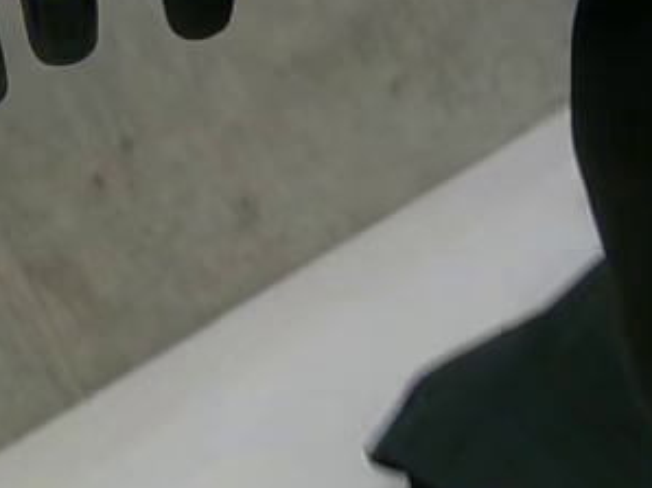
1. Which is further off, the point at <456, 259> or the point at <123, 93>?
the point at <123, 93>
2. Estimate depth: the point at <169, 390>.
60.7 cm
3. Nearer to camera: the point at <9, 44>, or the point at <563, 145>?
the point at <9, 44>
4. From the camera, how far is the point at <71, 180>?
68.6 cm
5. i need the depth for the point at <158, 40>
73.2 cm
